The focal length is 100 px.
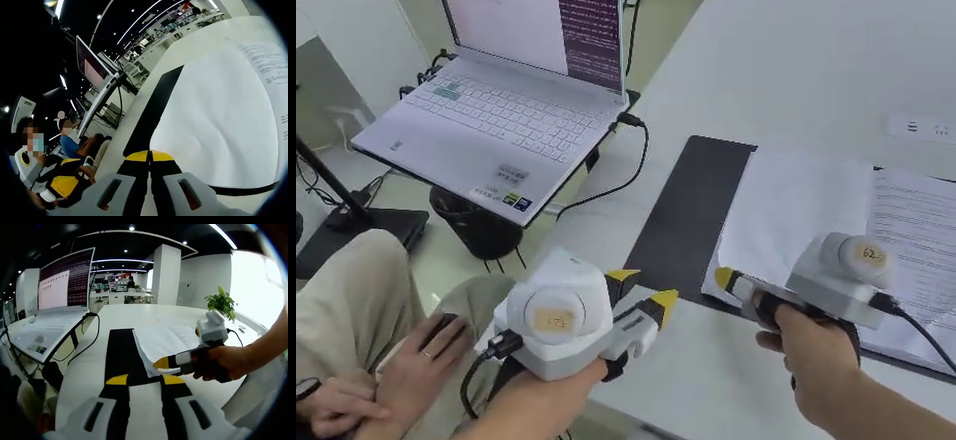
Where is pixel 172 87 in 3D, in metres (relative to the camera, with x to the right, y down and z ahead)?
(0.067, -0.062, 0.249)

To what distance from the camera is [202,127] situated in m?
0.115

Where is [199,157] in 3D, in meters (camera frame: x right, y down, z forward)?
(0.063, 0.058, 0.093)

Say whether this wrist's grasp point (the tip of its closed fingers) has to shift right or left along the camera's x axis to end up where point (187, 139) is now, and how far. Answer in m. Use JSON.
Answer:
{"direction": "right", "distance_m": 0.052}

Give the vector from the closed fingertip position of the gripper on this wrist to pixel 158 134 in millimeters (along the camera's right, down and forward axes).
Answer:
(16, -16, 50)

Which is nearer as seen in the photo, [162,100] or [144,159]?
[144,159]

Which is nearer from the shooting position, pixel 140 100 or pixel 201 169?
pixel 201 169

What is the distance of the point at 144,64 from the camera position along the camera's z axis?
243.4cm

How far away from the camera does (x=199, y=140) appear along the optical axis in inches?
4.24

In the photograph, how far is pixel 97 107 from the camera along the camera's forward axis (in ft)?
0.903

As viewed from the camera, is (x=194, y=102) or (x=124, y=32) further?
(x=124, y=32)

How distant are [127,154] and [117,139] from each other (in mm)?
104

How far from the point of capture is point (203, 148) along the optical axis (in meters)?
0.097

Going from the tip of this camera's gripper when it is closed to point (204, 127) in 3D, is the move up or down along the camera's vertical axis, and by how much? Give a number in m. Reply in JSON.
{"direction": "up", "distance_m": 0.038}

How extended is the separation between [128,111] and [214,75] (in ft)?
1.044

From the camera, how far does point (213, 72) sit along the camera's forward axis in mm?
156

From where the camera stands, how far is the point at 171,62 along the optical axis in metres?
0.380

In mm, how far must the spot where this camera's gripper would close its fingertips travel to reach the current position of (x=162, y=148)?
30

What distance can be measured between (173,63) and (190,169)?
0.389 meters

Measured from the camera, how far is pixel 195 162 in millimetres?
93

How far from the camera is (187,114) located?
0.507ft

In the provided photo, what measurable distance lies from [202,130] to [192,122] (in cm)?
2.4

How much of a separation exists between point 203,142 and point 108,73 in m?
0.331

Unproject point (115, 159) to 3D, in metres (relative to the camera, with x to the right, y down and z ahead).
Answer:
(-0.091, 0.139, 0.229)

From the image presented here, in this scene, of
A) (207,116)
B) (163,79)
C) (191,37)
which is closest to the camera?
(207,116)

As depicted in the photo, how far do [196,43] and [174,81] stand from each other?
0.983ft

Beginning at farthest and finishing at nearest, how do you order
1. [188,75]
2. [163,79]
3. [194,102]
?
1. [163,79]
2. [188,75]
3. [194,102]
